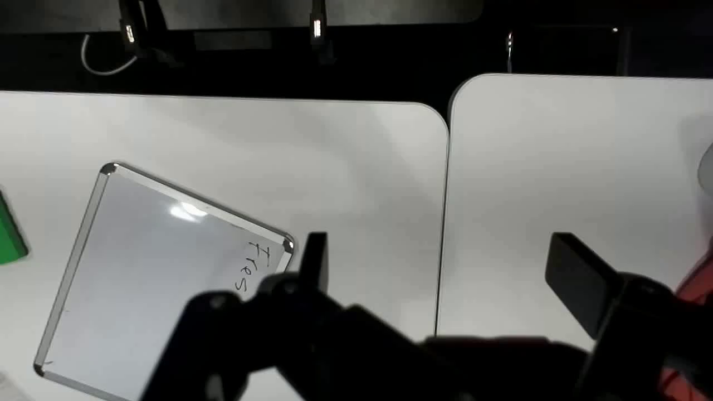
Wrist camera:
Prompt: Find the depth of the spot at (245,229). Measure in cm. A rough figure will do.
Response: 58

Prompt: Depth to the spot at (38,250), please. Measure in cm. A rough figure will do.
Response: 58

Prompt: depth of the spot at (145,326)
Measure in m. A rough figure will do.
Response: 0.61

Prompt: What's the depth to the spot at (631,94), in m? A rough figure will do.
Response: 0.56

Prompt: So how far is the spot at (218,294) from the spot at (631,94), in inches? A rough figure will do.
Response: 25

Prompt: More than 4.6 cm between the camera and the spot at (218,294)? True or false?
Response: true

